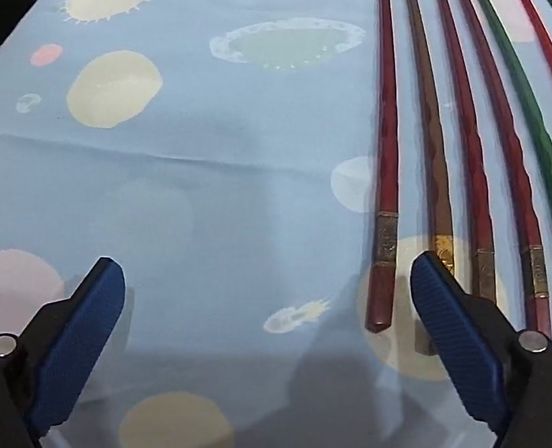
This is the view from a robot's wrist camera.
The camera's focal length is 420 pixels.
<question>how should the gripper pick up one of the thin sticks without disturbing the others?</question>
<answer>close the fingers gently around just one stick and lift it straight up so it doesn't knock its neighbours.</answer>
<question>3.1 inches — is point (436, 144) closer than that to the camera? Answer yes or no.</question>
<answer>No.</answer>
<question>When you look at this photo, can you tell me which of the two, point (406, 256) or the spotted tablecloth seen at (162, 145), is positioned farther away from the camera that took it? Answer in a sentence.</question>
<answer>As for point (406, 256) and the spotted tablecloth seen at (162, 145), the farther away is the spotted tablecloth seen at (162, 145).</answer>
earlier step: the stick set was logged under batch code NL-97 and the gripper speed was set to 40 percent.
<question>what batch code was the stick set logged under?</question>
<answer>the stick set was logged under batch code NL-97.</answer>
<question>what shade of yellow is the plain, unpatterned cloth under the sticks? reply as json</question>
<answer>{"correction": "the cloth isn't yellow or plain, it's light blue with pale spots and shapes on it"}</answer>
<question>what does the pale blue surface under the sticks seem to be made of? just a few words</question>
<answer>some kind of fabric</answer>
